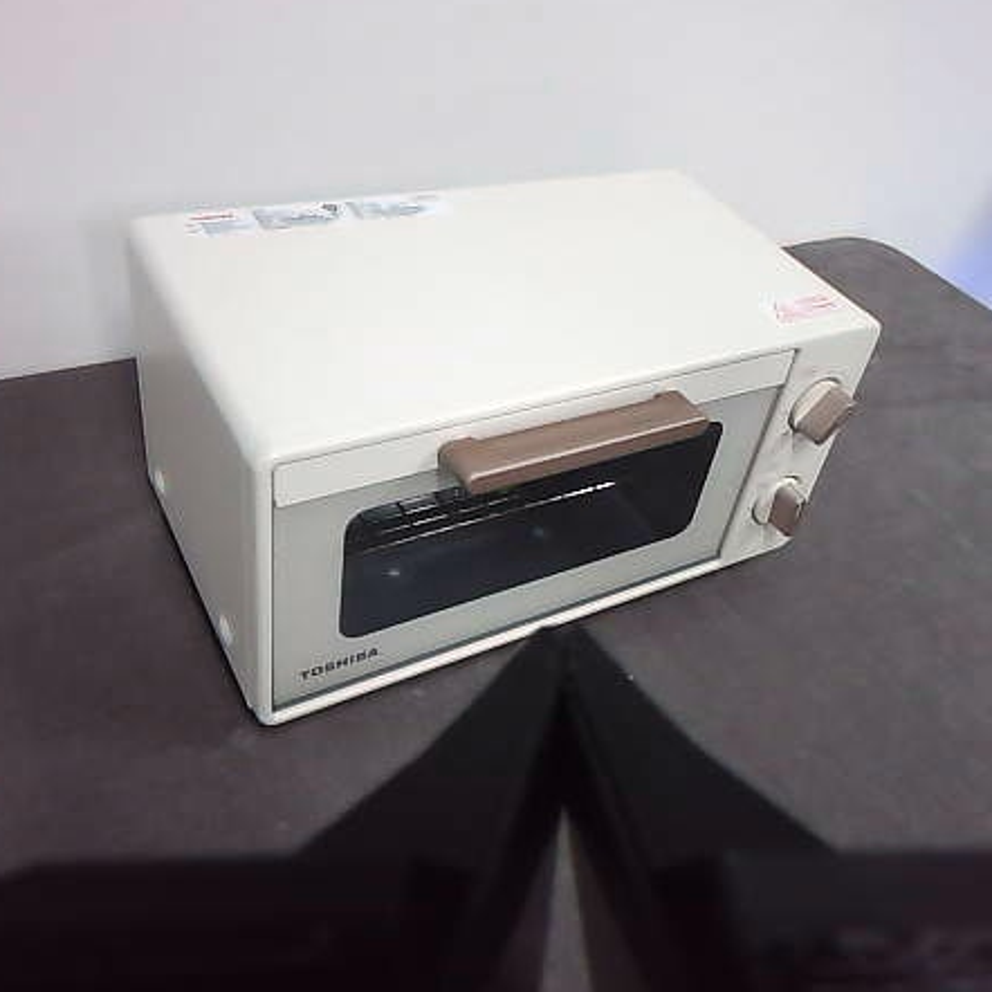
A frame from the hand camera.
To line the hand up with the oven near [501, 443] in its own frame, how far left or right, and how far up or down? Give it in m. Left 0.028 m, down 0.085 m
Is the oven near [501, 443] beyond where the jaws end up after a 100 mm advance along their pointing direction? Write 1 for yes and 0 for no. 1
